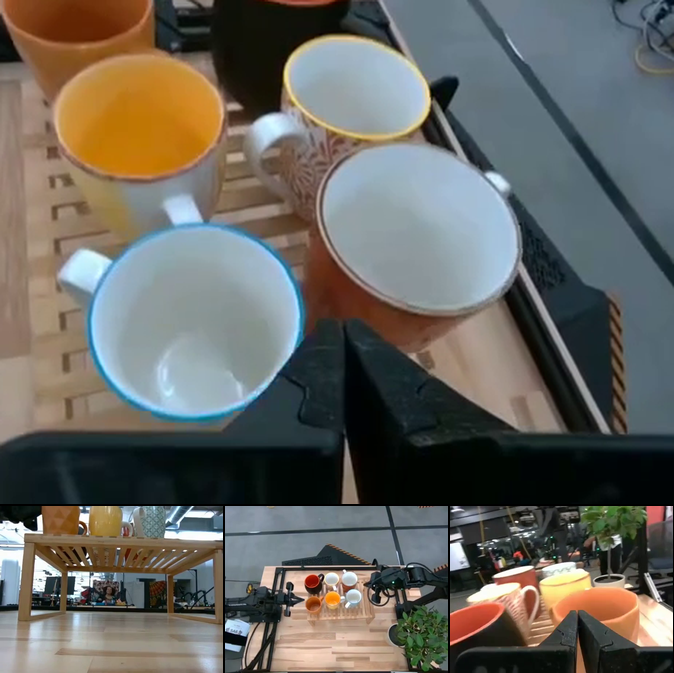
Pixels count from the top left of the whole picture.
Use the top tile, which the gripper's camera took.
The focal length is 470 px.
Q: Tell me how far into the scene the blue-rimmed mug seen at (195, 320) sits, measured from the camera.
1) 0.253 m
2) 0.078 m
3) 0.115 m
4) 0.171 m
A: 1)
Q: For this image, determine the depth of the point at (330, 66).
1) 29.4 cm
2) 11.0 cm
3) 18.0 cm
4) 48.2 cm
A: 1)
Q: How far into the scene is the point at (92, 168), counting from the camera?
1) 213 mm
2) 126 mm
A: 1)
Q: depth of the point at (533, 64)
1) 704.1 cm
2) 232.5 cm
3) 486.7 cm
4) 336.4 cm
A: 2)
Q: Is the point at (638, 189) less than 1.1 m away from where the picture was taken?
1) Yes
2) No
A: 2)
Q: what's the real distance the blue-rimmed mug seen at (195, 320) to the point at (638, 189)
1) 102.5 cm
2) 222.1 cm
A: 2)
